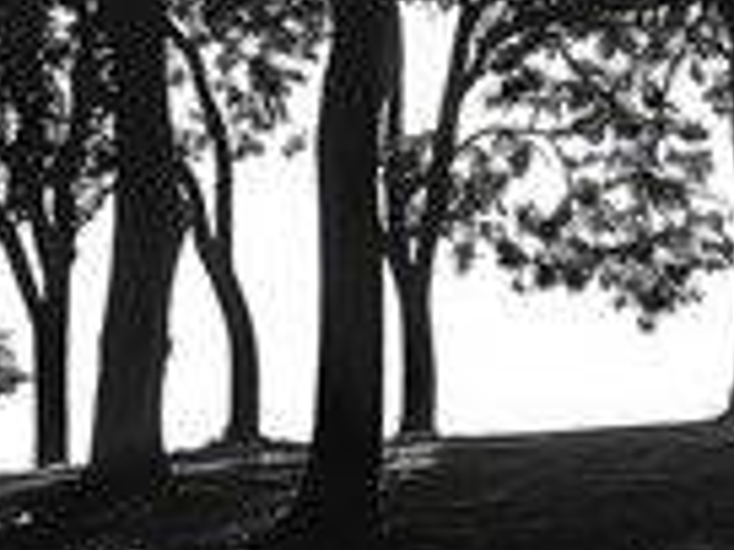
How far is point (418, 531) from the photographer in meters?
26.0

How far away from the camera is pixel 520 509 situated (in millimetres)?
28014

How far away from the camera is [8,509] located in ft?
102

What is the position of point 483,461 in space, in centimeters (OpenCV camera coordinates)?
(136, 217, 3519)

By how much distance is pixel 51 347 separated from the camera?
46.6 meters

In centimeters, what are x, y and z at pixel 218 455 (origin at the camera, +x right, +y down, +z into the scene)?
(-191, 239, 4077)

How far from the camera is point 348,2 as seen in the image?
79.2 feet

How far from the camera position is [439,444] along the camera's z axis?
4068cm

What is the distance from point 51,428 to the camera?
4590cm

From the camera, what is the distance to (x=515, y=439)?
42.0 meters

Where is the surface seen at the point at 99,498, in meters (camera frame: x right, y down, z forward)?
(-2.63, 2.24, 31.11)

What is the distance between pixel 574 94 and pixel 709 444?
59.2 ft

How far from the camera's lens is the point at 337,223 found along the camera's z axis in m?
24.5
